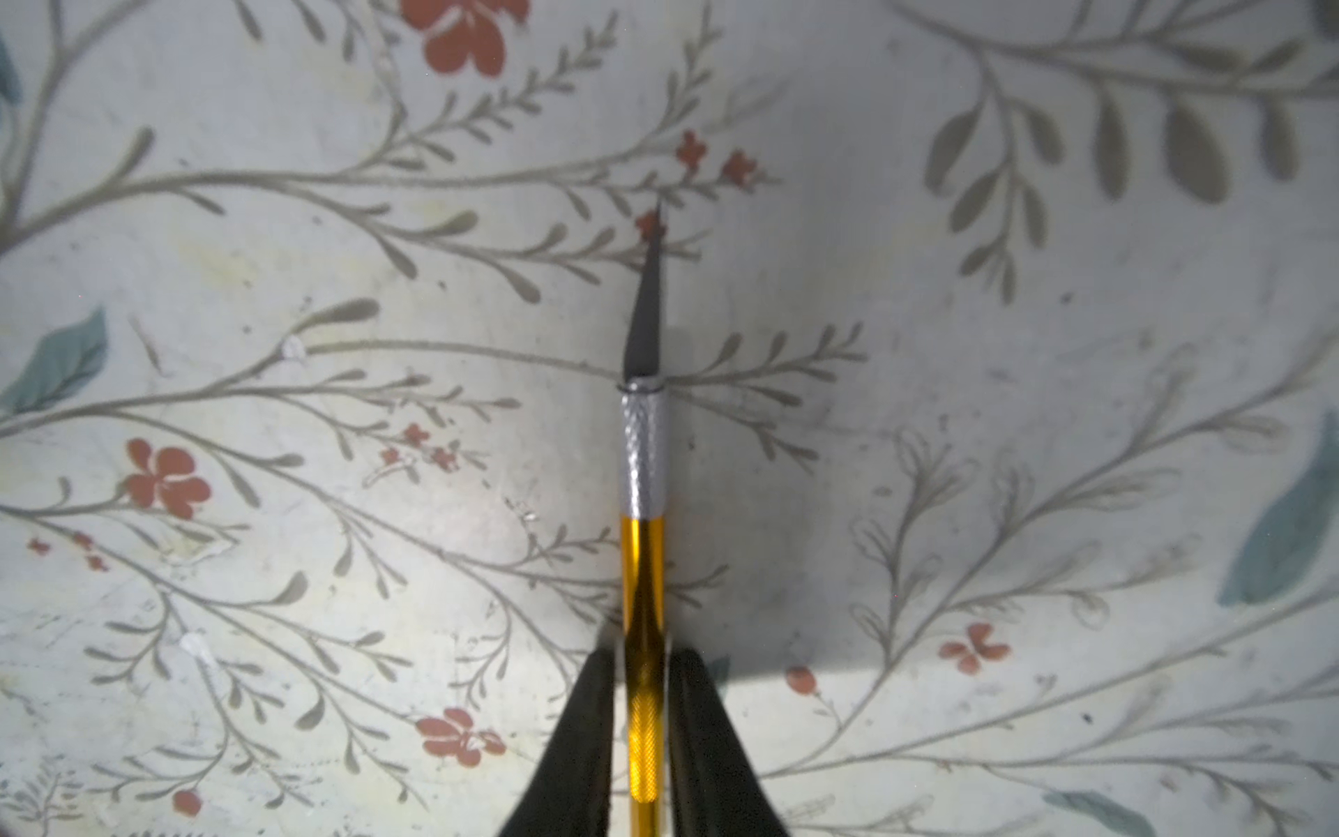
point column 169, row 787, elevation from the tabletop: 0 mm.
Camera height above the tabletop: 70 mm.
